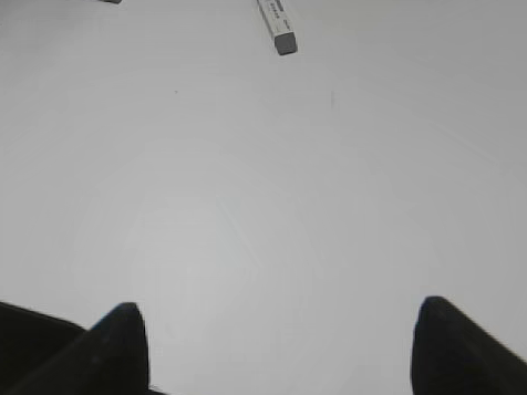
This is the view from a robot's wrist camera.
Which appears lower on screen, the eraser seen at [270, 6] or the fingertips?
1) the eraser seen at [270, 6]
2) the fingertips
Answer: 2
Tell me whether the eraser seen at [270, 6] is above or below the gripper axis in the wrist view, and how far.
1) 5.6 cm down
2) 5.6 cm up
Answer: 2
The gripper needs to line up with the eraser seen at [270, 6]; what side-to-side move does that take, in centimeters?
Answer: 0.3 cm left
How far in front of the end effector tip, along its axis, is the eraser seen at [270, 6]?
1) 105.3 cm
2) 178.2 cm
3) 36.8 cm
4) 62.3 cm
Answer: 3
